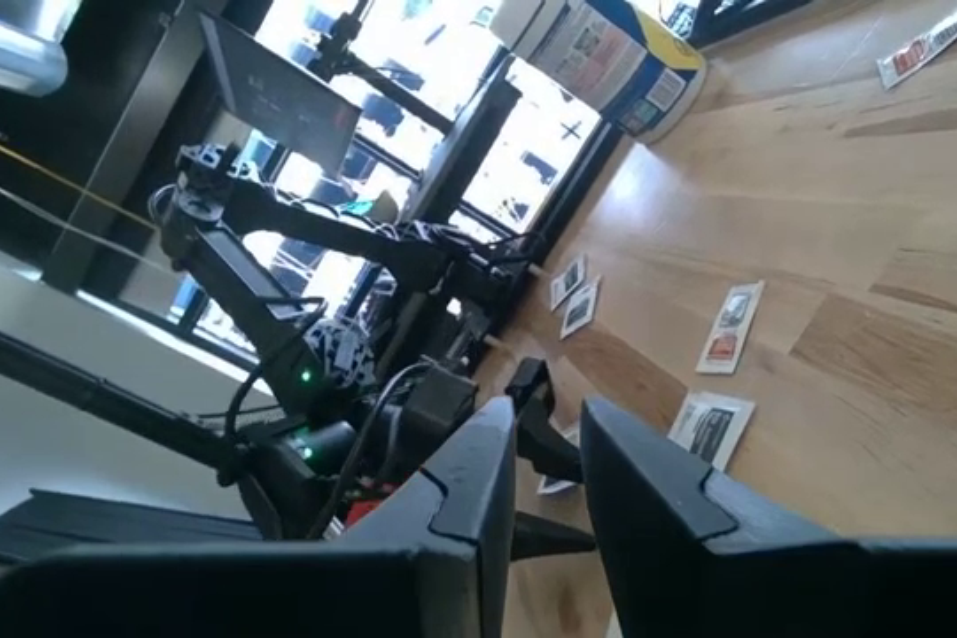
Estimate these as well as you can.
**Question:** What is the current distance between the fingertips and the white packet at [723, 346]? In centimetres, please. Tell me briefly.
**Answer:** I estimate 26.4 cm.

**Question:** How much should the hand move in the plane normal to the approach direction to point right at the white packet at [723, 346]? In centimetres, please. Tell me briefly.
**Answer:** Move 12.2 cm to the right and 7.9 cm down.

